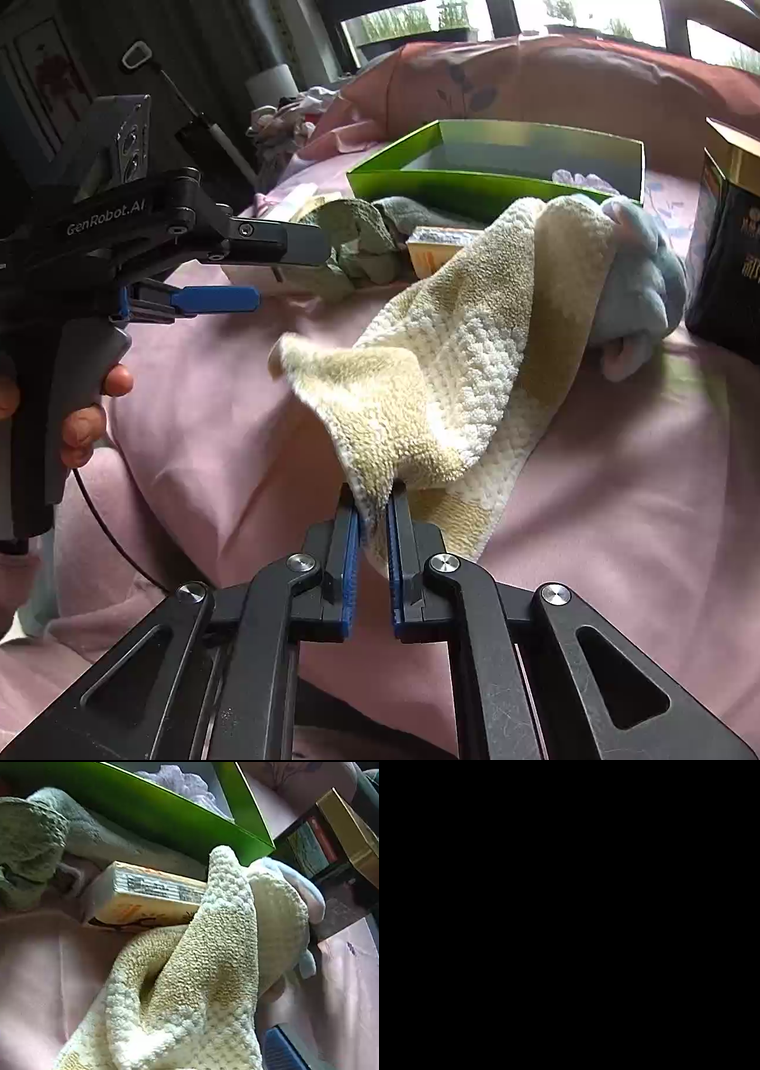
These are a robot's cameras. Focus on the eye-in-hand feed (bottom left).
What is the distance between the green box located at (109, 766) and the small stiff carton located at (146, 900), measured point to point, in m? 0.093 m.
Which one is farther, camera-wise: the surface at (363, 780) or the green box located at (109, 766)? The surface at (363, 780).
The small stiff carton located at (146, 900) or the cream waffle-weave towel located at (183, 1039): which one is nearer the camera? The cream waffle-weave towel.
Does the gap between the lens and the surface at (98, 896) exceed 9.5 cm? Yes.
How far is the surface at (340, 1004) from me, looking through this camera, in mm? 383 mm.
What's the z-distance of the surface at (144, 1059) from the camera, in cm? 14.6 cm.
